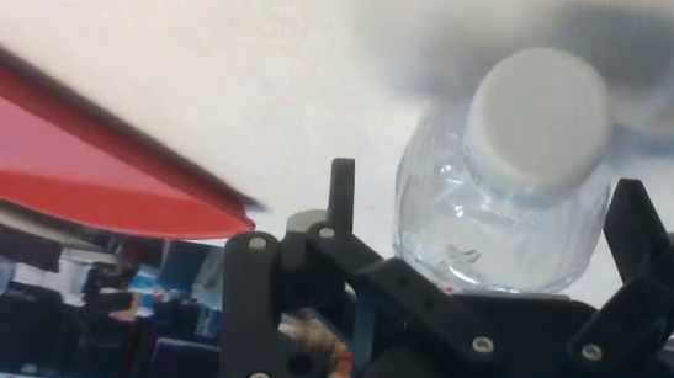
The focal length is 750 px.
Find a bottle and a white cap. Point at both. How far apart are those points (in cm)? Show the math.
Bottle: pixel (505, 175), depth ~ 16.7 cm
White cap: pixel (540, 120), depth ~ 16.6 cm
Difference in the image plane ~ 1.4 cm
Depth difference = 16.7 - 16.6 = 0.1 cm
Total distance = sqrt(difference in the image plane**2 + depth difference**2) = sqrt(1.4**2 + 0.1**2) = 1.4 cm
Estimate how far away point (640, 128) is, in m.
0.239
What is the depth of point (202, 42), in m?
0.246
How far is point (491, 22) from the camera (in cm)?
19.0
